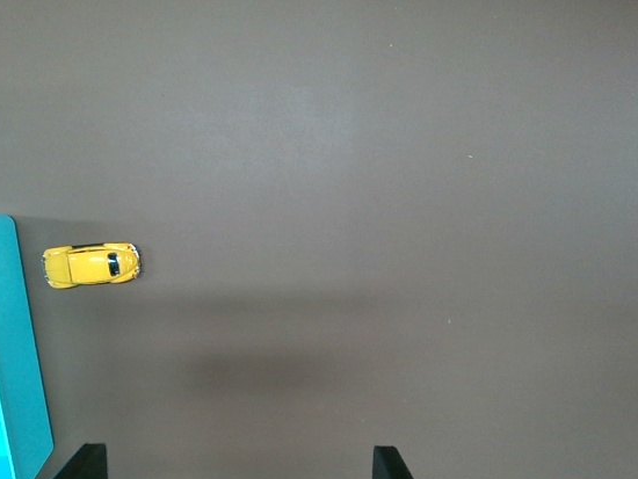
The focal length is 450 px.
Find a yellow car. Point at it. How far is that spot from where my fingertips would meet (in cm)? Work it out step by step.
Where the fingertips would meet: pixel (242, 453), depth ~ 16.4 cm
Yellow car: pixel (95, 263), depth ~ 49.9 cm
Forward = object depth - fingertip depth = 49.9 - 16.4 = 33.5 cm
Right of the fingertips ~ -18.4 cm
Down from the fingertips ~ -8.4 cm
Straight-line distance = sqrt(forward**2 + right**2 + down**2) = sqrt(33.5**2 + (-18.4)**2 + (-8.4)**2) = 39.1 cm
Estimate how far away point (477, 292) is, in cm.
54.1
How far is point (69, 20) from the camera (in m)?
0.48
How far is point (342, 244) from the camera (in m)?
0.53
